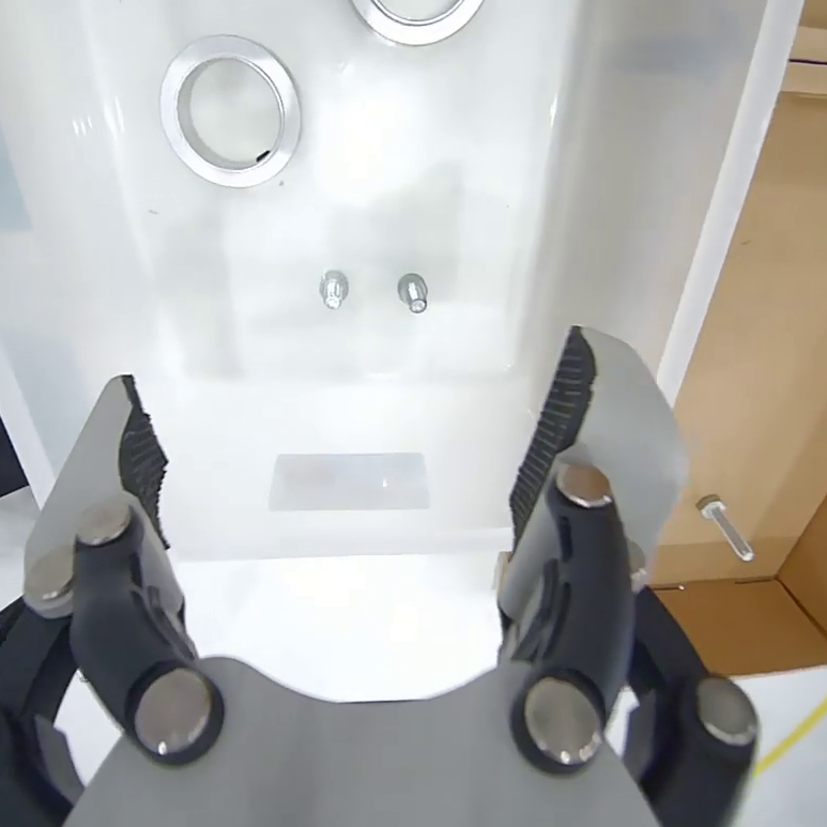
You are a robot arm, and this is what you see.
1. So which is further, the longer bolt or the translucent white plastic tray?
The longer bolt is deeper.
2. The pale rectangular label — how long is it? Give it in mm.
That's around 60 mm.
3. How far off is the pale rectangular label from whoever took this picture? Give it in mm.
Close to 200 mm.
